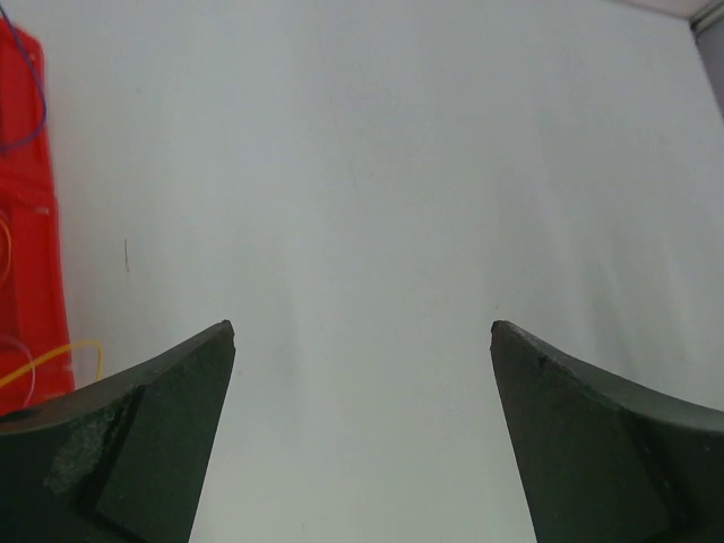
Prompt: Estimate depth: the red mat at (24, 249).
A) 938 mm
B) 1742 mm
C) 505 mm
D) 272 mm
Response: D

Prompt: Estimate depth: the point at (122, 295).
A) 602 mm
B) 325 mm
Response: B

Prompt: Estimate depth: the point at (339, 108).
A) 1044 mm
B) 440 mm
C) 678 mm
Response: B

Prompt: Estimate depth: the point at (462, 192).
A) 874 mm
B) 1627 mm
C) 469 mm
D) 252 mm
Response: C

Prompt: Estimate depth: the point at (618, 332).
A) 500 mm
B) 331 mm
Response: A

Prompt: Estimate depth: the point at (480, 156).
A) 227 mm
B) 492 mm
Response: B

